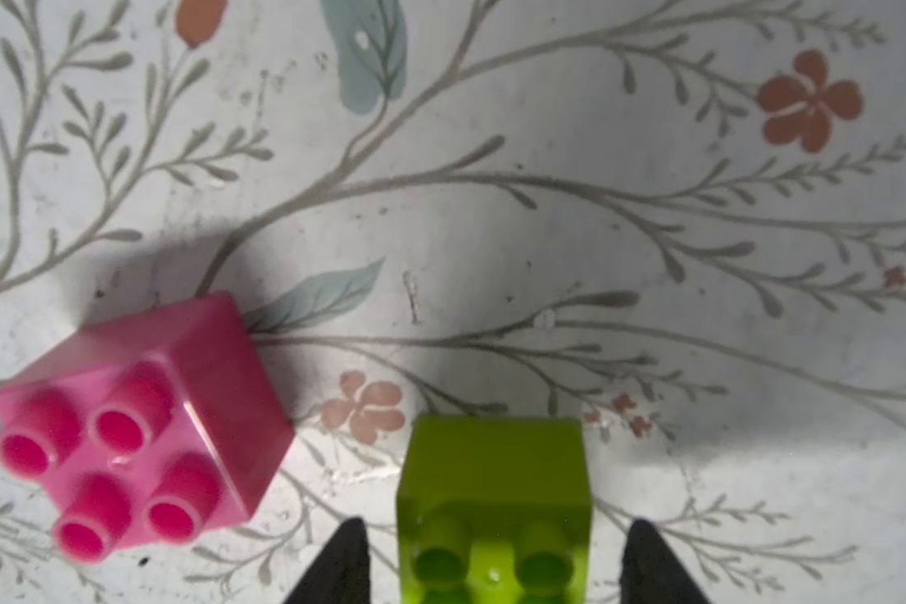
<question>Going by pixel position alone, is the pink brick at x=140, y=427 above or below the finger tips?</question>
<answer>Above.</answer>
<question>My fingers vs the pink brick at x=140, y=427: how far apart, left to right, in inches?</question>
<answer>Left 2.1in.</answer>
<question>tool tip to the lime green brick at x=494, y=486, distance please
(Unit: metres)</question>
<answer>0.013m.</answer>
